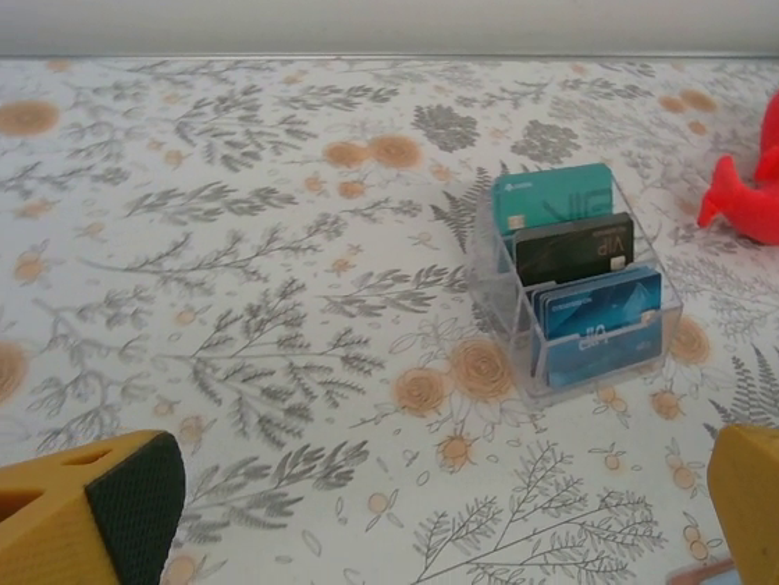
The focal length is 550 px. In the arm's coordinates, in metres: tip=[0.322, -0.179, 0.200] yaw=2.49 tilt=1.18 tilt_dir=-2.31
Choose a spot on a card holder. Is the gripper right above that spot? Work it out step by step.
Card holder: at (612, 355)
Spot straight below the gripper: below the image
Gap right in the image ≈ 0.140 m
Gap up in the image ≈ 0.136 m
Image right, in the arm's axes = (cos(yaw), sin(yaw)) = (cos(2.49), sin(2.49)) = (-0.795, 0.606)
Image up, in the arm's axes = (-sin(yaw), cos(yaw)) = (-0.606, -0.795)
Move = gap right * image right + gap up * image up = 0.140 * (-0.795, 0.606) + 0.136 * (-0.606, -0.795) = (-0.194, -0.023) m
Goal = tip + move = (0.322, -0.179) + (-0.194, -0.023) = (0.128, -0.202) m
Length of the move = sqrt((-0.194)^2 + (-0.023)^2) = 0.195 m
Lined up (within 0.02 m)? 0.195 >= 0.02, so no
